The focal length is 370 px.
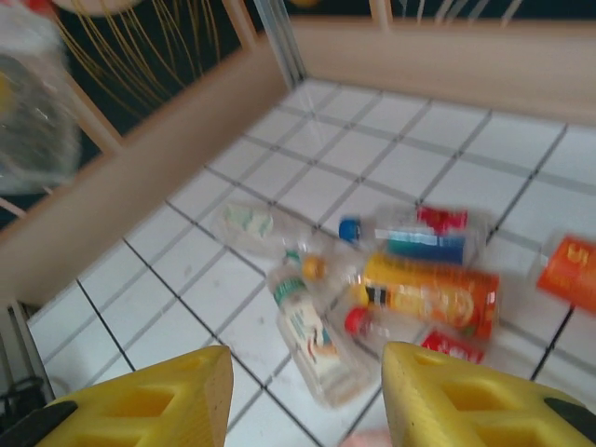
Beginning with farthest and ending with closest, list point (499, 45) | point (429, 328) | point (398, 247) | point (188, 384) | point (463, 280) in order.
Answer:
1. point (499, 45)
2. point (398, 247)
3. point (429, 328)
4. point (463, 280)
5. point (188, 384)

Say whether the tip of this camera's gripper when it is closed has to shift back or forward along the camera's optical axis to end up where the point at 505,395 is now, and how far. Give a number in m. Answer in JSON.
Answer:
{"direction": "back", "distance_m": 0.028}

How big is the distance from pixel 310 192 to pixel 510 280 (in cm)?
29.8

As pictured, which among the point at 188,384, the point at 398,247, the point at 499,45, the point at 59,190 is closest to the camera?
the point at 188,384

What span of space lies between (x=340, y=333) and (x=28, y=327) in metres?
0.532

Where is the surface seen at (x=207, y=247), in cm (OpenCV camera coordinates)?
(-14.0, 3.1, 57.0)

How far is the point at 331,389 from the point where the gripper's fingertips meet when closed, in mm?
265

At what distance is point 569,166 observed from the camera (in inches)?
17.50

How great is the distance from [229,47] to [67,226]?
0.461 meters

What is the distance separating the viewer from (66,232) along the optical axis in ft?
2.136

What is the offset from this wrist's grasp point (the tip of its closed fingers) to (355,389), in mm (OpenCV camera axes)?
(53, 120, 255)

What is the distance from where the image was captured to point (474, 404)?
7.1 centimetres

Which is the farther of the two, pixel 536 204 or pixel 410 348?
pixel 536 204

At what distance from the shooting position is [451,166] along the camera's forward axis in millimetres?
509

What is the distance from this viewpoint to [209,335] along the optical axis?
1.523ft

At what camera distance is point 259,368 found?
0.413 metres

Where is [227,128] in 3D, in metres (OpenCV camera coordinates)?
(-0.151, -0.212, 0.793)

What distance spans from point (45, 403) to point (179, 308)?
18.6 cm

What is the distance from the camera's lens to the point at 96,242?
0.688m

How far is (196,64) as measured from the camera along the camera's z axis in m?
0.704

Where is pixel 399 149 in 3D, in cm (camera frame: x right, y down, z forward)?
(15.7, -12.0, 56.4)

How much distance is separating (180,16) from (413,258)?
58.8cm

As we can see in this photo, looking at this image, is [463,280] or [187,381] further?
[463,280]

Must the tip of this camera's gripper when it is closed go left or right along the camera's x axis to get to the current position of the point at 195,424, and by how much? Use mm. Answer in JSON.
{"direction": "left", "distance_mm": 20}

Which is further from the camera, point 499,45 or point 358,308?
point 499,45

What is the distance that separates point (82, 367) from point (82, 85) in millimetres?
437

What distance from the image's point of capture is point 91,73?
1.955 ft
